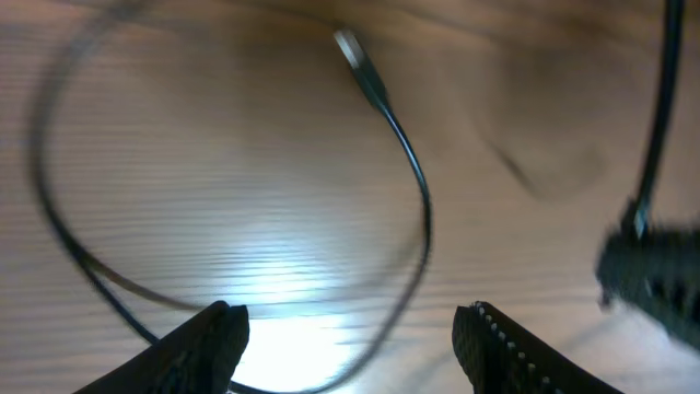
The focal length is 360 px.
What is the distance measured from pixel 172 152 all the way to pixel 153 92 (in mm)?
31

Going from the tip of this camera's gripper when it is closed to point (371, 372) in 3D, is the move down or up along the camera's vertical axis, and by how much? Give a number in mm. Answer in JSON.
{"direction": "down", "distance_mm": 78}

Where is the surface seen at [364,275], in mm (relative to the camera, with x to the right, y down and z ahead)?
(7, 47, 215)

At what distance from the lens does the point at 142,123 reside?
177 mm

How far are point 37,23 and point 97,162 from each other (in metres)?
0.07

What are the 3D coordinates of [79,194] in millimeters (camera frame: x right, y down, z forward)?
(-137, -2, 176)

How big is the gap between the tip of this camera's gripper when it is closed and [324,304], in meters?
0.12

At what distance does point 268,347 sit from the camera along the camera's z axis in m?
0.21

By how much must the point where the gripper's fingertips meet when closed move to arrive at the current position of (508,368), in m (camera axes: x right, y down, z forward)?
(0.034, 0.002, -0.021)

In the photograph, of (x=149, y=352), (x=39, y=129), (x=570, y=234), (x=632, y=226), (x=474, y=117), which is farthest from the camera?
(x=570, y=234)

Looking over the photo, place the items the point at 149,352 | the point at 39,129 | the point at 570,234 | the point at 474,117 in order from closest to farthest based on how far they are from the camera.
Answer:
the point at 149,352 → the point at 39,129 → the point at 474,117 → the point at 570,234

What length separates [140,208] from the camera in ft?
0.60

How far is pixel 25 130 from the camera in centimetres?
16.7

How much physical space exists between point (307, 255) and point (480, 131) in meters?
0.13

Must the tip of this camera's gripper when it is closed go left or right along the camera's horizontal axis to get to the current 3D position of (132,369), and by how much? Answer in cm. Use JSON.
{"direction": "left", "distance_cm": 3.6}

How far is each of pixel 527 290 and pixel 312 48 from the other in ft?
0.69

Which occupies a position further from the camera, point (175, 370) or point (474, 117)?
point (474, 117)

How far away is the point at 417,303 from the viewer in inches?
8.90

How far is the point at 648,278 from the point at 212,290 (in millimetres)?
192

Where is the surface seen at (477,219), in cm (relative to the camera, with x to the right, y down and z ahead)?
(8.0, 1.4, 22.6)

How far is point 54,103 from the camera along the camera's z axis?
0.17 m

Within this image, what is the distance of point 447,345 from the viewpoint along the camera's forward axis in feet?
0.77

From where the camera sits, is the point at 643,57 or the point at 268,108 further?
the point at 643,57

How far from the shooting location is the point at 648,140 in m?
0.24

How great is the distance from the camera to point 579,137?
233 mm

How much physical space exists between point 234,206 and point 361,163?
74mm

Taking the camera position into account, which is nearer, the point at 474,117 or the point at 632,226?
the point at 632,226
